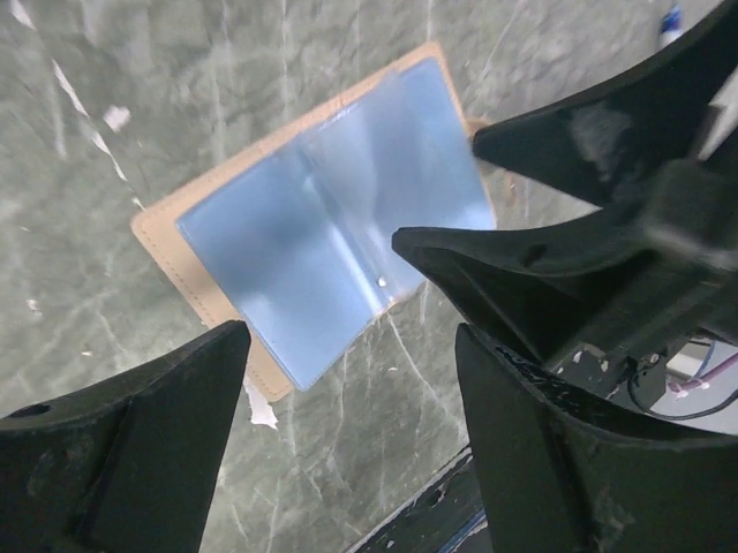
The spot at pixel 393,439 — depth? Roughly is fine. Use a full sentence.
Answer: The estimated depth of the spot at pixel 393,439 from the camera is 0.27 m.
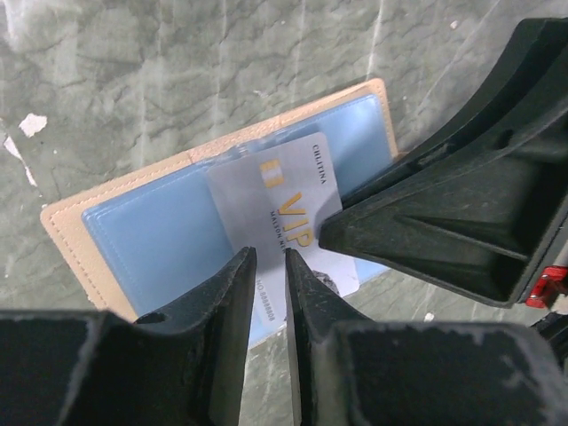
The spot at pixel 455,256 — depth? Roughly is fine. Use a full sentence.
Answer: The estimated depth of the spot at pixel 455,256 from the camera is 0.14 m.
